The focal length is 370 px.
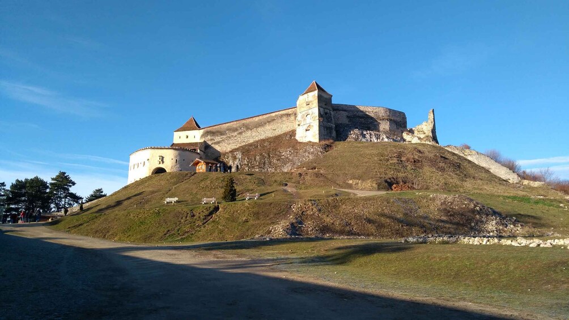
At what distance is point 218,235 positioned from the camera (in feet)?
88.8

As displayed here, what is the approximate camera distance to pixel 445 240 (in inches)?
738

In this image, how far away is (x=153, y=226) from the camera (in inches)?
1185

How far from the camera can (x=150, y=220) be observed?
104 ft

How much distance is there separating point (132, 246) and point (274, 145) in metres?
46.1

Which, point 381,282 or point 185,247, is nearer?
point 381,282

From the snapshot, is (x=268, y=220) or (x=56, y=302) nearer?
(x=56, y=302)

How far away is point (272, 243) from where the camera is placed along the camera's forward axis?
22.1m

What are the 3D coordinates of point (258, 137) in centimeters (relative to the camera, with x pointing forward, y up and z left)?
(7019, 425, 506)

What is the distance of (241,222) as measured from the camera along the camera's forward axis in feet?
94.5

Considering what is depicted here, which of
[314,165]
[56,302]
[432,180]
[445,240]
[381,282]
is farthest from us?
[314,165]

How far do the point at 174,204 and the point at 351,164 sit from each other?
2556cm

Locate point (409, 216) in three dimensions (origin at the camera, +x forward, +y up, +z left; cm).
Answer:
(2880, -447, -985)

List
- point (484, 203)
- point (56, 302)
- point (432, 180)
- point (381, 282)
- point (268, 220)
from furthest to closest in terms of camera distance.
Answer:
point (432, 180) → point (484, 203) → point (268, 220) → point (381, 282) → point (56, 302)

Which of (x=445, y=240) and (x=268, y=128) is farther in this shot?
(x=268, y=128)

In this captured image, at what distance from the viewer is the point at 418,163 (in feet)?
170

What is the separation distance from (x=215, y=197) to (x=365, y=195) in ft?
53.1

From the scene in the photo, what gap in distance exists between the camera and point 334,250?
18906 mm

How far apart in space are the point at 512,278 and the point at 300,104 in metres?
60.7

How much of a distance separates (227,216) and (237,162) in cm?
3473

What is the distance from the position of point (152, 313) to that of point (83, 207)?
166 feet

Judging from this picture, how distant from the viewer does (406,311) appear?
7809 mm

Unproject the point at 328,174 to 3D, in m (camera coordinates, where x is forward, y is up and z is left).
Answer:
(48.78, -1.97, -5.86)
